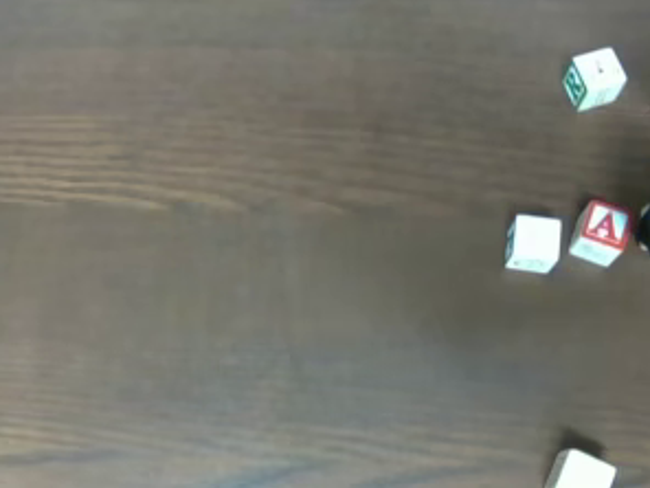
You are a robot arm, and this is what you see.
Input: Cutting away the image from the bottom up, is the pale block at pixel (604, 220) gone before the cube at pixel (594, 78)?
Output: Yes
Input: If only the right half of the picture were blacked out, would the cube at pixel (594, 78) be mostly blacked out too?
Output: Yes
